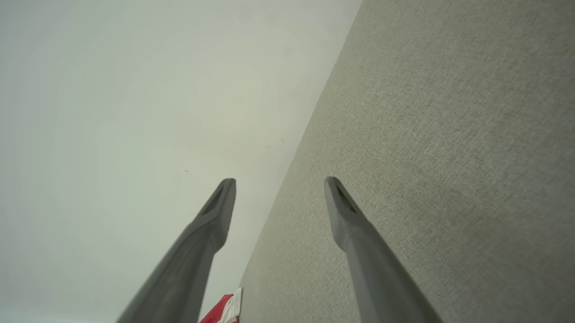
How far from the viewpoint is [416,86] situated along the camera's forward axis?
18.7cm

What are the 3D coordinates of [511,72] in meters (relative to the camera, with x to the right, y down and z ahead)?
(0.133, -0.052, 0.123)

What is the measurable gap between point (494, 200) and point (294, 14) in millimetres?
551

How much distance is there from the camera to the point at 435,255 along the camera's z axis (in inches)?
5.55

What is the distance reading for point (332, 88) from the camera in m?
0.369

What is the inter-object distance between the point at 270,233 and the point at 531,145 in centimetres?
42.1

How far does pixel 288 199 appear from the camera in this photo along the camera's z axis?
1.351 feet

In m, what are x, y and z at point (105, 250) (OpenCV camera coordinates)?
(-0.678, 0.341, 0.807)

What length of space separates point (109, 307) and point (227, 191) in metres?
1.353

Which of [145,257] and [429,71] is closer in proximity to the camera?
[429,71]

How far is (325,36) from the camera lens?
0.542 m

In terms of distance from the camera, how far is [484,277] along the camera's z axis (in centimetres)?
11.5

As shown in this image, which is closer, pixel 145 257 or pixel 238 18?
pixel 238 18

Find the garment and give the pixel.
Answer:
(218, 309)

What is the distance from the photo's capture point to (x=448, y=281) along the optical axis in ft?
0.430

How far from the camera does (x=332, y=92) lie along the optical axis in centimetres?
36.2

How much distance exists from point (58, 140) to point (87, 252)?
0.465 metres

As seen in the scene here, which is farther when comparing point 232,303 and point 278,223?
point 232,303
